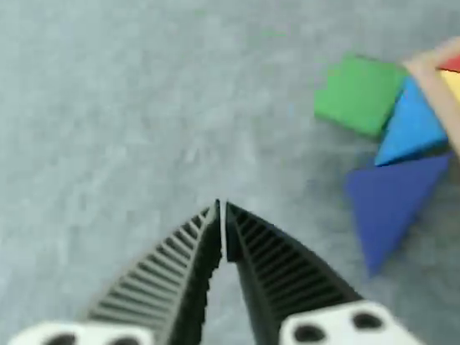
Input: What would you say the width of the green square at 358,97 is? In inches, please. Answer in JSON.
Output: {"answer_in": 1.4}
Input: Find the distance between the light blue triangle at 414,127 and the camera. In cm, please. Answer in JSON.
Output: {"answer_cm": 17.4}
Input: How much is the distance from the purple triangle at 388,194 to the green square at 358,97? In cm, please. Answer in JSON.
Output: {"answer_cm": 4.8}
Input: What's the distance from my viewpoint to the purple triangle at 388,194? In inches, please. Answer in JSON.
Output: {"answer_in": 6.7}
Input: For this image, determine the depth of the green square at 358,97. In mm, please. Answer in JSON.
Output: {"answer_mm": 185}
